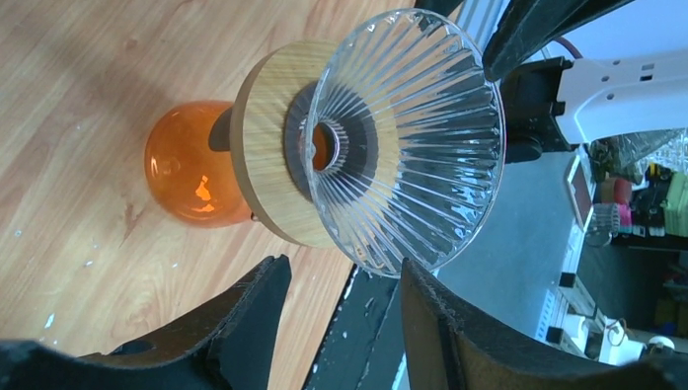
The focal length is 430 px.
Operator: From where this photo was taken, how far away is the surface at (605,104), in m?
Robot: 0.358 m.
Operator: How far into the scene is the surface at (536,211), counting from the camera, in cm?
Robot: 71.8 cm.
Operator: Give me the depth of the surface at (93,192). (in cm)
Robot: 26.2 cm.
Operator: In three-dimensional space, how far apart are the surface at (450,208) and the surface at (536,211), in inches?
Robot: 23.7 in.
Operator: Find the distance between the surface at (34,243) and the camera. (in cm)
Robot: 24.0 cm.
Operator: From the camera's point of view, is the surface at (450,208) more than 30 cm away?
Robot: No.
